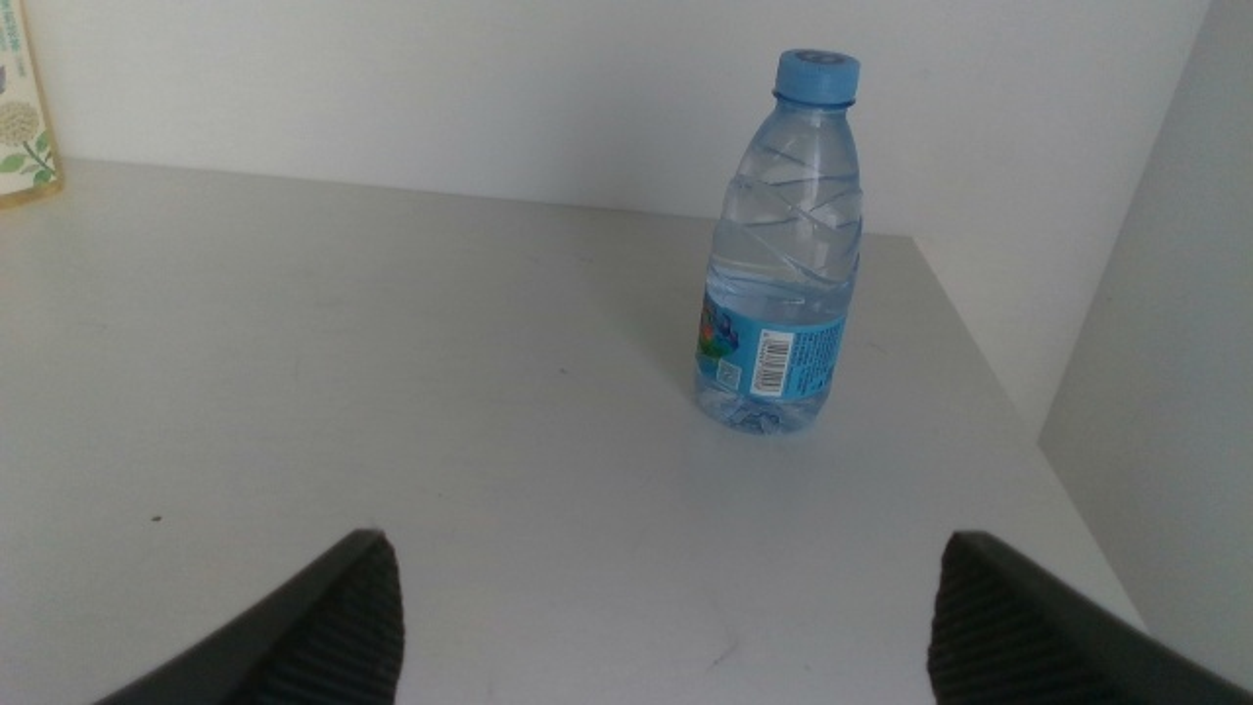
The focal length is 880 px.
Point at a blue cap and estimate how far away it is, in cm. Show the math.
Location: (815, 79)
Endpoints: (777, 71), (856, 84)
Size in the image = sqrt((856 - 777)**2 + (84 - 71)**2) = 80 px
Real size ~ 3.1 cm
Distance = focal length * real size / size in the image = 880 * 3.1 / 80 = 34.1 cm
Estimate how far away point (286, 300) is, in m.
0.486
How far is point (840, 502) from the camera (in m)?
0.383
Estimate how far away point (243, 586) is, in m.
0.314
